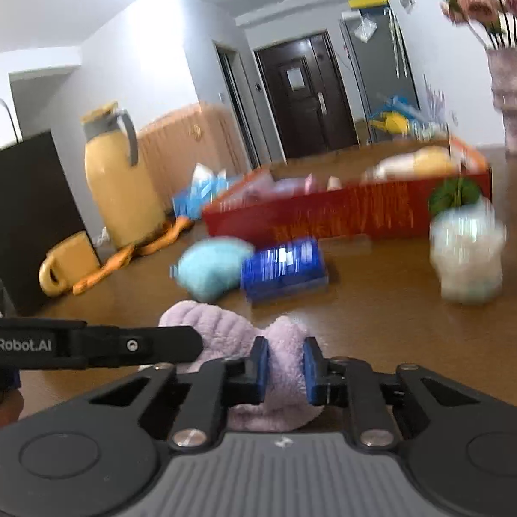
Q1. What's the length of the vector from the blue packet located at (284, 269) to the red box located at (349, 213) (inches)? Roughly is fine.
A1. 4 in.

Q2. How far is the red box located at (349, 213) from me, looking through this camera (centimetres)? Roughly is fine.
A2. 31 cm.

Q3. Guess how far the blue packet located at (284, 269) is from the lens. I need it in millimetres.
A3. 272 mm.

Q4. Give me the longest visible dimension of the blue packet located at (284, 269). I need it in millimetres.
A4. 74 mm.

